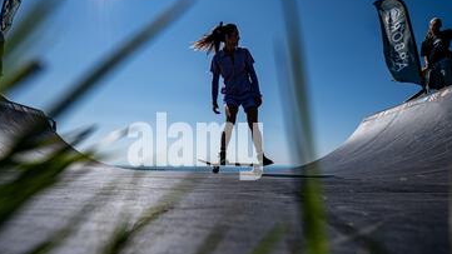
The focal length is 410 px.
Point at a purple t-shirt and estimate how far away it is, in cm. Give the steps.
Location: (236, 73)
Edge pixels: (219, 51), (257, 94)
Apparent span = sqrt((257 - 219)^2 + (94 - 51)^2) = 57 px
Real span ≈ 63.4 cm
Distance = focal length * real span / apparent span = 410 * 63.4 / 57 = 456.0 cm
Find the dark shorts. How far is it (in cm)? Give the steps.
Location: (241, 100)
Edge pixels: (223, 100), (254, 100)
Apparent span = 254 - 223 = 31 px
Real span ≈ 34.8 cm
Distance = focal length * real span / apparent span = 410 * 34.8 / 31 = 460.3 cm
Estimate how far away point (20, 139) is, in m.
1.016
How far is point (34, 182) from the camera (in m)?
1.040
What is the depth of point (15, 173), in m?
1.052
